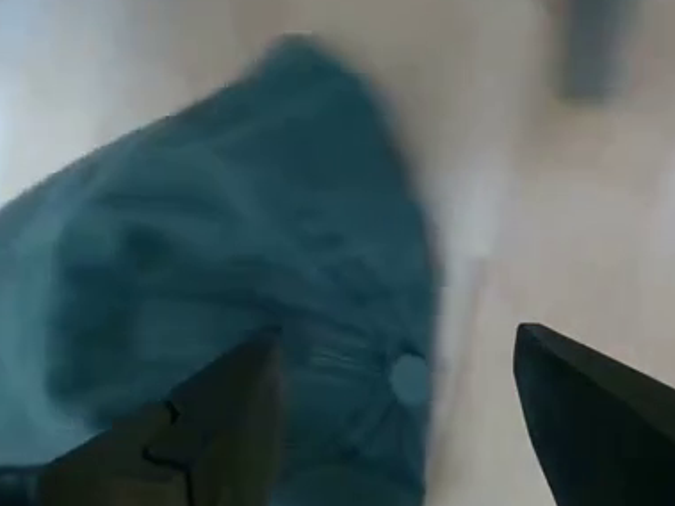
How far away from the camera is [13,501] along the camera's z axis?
3.6 centimetres

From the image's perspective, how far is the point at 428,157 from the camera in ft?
0.68

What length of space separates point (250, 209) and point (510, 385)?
107 mm

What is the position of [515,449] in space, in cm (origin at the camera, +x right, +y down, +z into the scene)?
(5.9, 6.6, 19.2)

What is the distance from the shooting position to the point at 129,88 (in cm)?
25.5

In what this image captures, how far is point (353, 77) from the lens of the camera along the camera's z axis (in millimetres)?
216

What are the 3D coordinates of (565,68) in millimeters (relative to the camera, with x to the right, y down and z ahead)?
(77, -62, 192)

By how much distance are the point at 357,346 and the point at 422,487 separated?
0.175 feet

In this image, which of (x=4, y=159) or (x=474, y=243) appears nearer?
(x=474, y=243)

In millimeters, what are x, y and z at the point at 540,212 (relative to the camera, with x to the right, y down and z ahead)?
(68, -14, 193)

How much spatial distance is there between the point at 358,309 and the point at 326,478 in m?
0.06

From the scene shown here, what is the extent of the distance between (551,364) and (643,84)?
13.6 centimetres

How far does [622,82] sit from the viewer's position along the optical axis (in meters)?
0.19

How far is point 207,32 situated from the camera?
24.3 cm

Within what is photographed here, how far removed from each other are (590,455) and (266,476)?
4.8 cm

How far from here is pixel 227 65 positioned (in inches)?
9.41

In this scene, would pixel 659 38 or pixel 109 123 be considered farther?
pixel 109 123

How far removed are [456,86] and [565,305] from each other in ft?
0.28

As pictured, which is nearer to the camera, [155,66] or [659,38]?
[659,38]

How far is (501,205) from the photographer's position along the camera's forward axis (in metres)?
0.20

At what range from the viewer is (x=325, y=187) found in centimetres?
20.4
